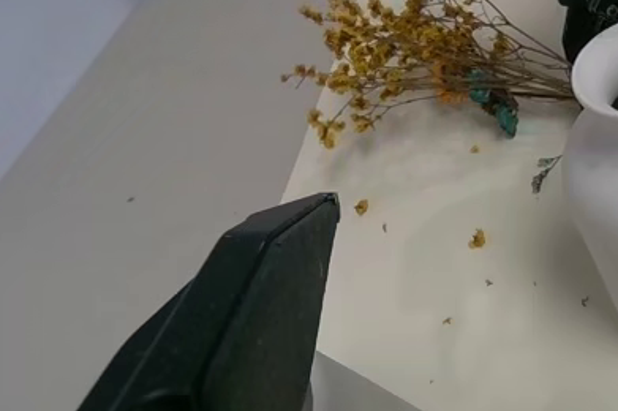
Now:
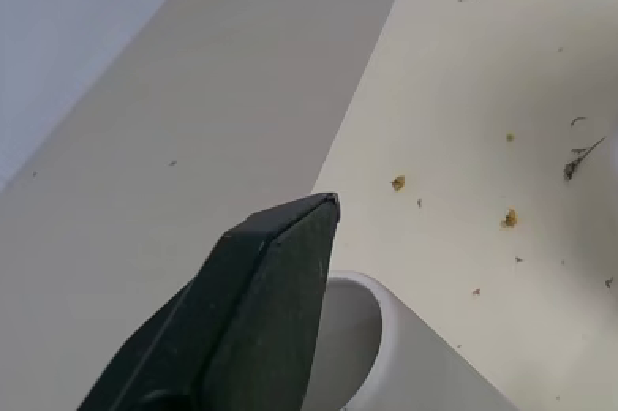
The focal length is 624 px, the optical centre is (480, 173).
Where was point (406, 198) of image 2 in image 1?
[371, 223]
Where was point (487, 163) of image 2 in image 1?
[453, 181]
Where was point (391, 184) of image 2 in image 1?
[354, 208]
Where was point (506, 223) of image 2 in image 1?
[474, 244]
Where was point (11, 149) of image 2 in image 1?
out of view
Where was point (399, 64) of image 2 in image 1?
hidden
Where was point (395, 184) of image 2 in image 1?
[359, 208]
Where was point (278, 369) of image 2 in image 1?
on the gripper
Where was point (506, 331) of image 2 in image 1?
[482, 362]
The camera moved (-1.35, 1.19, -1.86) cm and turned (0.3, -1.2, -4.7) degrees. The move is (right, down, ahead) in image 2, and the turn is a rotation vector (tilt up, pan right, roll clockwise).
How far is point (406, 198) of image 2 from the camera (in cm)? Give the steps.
In image 1: (371, 223)
Lens distortion: small
With the camera's turn undone = (371, 223) rotated by (-0.3, 1.2, 4.7) degrees = (381, 218)
Disparity in x = 381 - 406 = -25 px
Pixels from centre = 381 - 480 = -99 px
Depth = (focal length · move right - pixels from centre · move ahead) / disparity = (624 · (-1.35) - (-99) · (-1.86)) / (-25) = (-842.4 - 184.14) / (-25) = -1026.54 / (-25) = 41.1 cm
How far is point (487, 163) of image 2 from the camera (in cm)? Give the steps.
In image 1: (453, 181)
Lens distortion: small
With the camera's turn undone = (453, 181) rotated by (-0.3, 1.2, 4.7) degrees = (465, 183)
Disparity in x = 465 - 487 = -22 px
Pixels from centre = 465 - 480 = -15 px
Depth = (focal length · move right - pixels from centre · move ahead) / disparity = (624 · (-1.35) - (-15) · (-1.86)) / (-22) = (-842.4 - 27.9) / (-22) = -870.3 / (-22) = 39.6 cm
